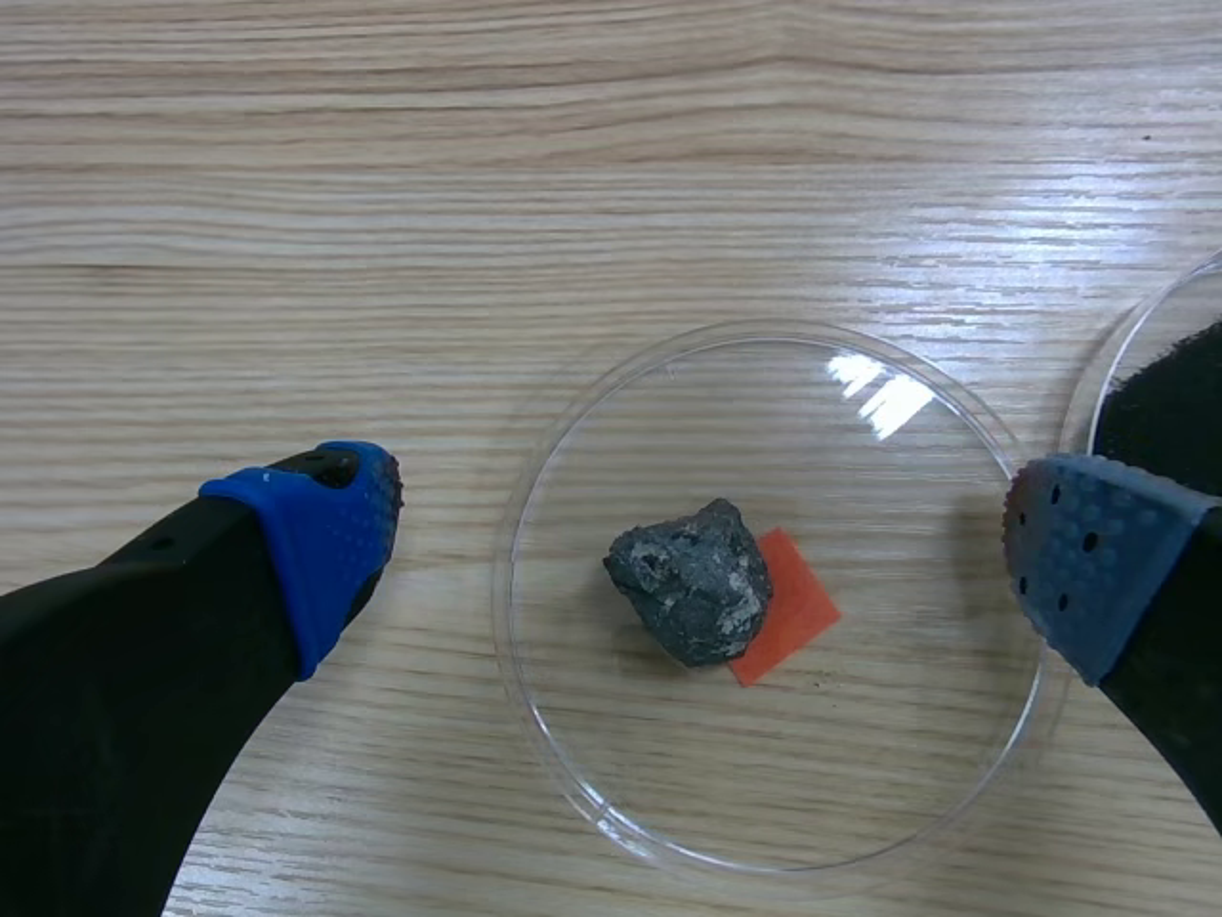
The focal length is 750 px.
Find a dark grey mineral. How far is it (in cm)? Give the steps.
Location: (694, 572)
Endpoints: (665, 523), (732, 658)
Size in the image = √((732 - 665)² + (658 - 523)²) = 151 px
Real size ≈ 2.4 cm
Distance from the camera = focal length × real size / size in the image = 750 × 2.4 / 151 = 11.9 cm
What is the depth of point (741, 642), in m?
0.118
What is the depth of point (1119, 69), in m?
0.132
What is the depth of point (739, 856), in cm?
12.7
